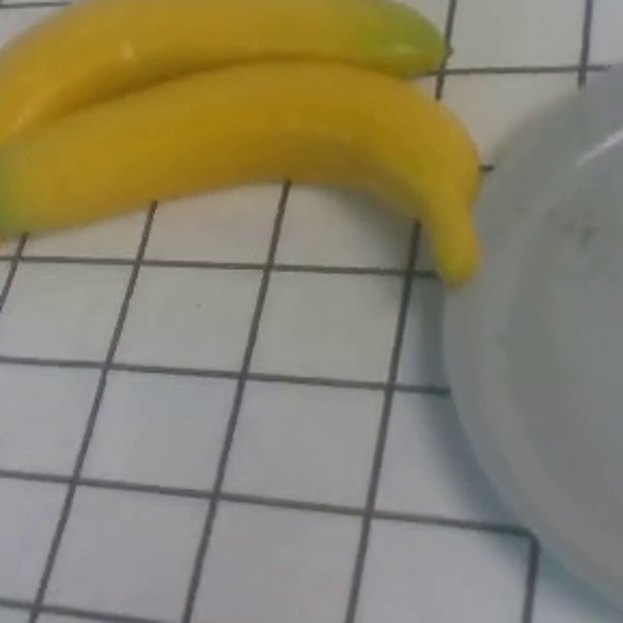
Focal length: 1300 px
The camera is 0.36 m above the table.
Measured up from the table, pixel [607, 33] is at 0.00 m.
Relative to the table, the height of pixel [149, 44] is 0.04 m.
